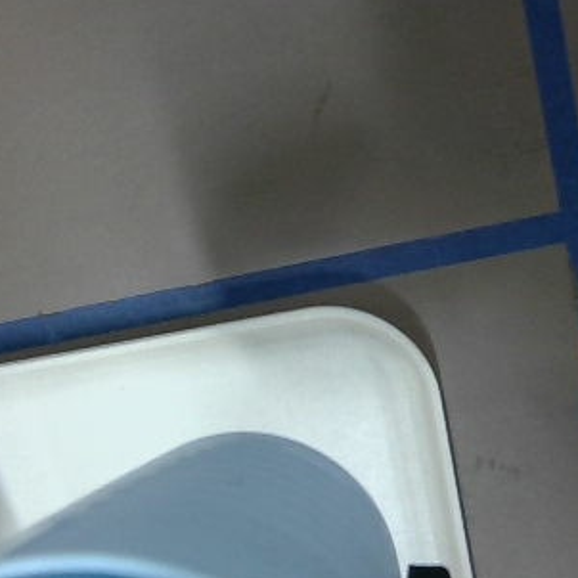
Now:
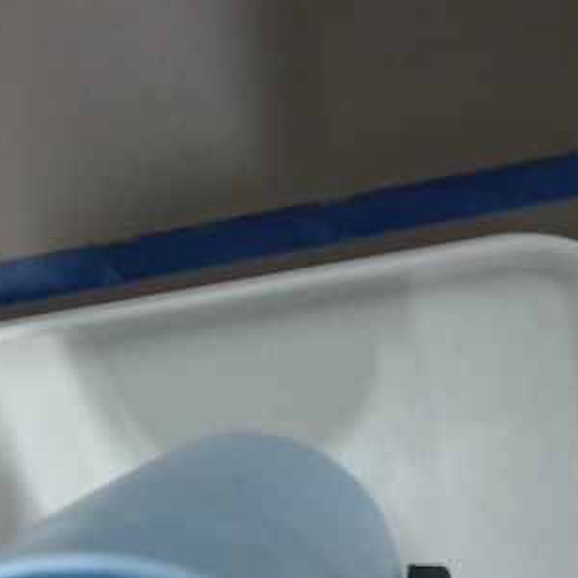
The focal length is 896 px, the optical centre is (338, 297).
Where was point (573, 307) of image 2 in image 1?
[373, 357]
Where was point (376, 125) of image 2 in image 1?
[226, 234]
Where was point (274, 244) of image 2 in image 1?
[163, 314]
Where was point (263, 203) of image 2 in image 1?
[154, 286]
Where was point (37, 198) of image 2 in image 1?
[3, 283]
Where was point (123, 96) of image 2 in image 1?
[58, 217]
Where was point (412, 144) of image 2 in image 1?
[252, 246]
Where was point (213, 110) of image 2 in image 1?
[117, 225]
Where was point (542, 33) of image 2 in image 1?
[332, 173]
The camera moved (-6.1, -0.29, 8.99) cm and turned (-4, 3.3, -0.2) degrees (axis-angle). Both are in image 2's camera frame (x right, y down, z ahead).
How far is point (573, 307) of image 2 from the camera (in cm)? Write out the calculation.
Same point in image 1: (373, 357)
Lens distortion: small
Corrected for the turn = (373, 357) rotated by (4, -3.3, 0.2) degrees = (321, 294)
Shift in x = 321 - 573 = -252 px
Pixels from centre = 321 - 338 = -17 px
Depth = (focal length * move right - pixels from centre * move ahead) / shift = (896 * (-6.1) - (-17) * 8.99) / (-252) = (-5465.6 - (-152.83)) / (-252) = -5312.77 / (-252) = 21.1 cm
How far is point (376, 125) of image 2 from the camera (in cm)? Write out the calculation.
Same point in image 1: (226, 234)
Lens distortion: small
Corrected for the turn = (226, 234) rotated by (4, -3.3, 0.2) degrees = (172, 169)
Shift in x = 172 - 376 = -204 px
Pixels from centre = 172 - 338 = -166 px
Depth = (focal length * move right - pixels from centre * move ahead) / shift = (896 * (-6.1) - (-166) * 8.99) / (-204) = (-5465.6 - (-1492.34)) / (-204) = -3973.26 / (-204) = 19.5 cm
